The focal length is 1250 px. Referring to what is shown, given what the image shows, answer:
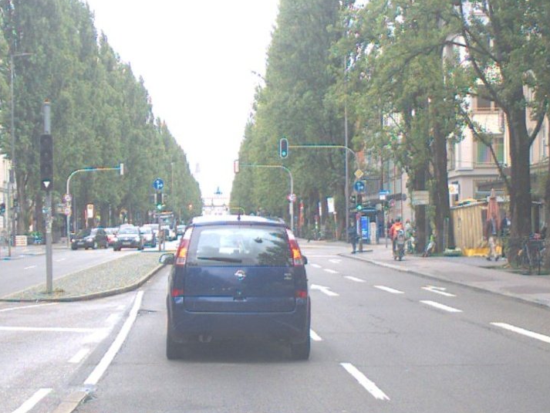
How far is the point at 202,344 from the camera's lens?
536 inches

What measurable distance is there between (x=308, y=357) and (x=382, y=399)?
9.83 ft

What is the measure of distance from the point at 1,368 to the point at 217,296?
2.43m

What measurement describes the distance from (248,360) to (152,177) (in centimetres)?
5495

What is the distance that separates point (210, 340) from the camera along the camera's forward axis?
45.0ft

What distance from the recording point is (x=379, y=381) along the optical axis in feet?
40.4

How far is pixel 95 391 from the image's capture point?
1158cm

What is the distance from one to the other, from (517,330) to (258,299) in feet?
20.0

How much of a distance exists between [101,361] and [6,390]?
103 inches

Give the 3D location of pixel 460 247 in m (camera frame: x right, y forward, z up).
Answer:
(8.18, 55.26, -1.73)

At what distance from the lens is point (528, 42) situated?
3483cm

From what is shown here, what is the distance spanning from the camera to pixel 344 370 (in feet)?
43.7

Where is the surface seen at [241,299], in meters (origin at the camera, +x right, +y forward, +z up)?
(-0.36, 13.58, -0.96)

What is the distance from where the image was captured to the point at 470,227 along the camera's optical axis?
183 feet

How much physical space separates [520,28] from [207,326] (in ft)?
89.2

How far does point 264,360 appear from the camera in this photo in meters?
14.0

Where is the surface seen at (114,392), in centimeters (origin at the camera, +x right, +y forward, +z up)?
(-145, 1121, -160)

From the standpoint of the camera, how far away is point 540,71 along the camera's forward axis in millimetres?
33843
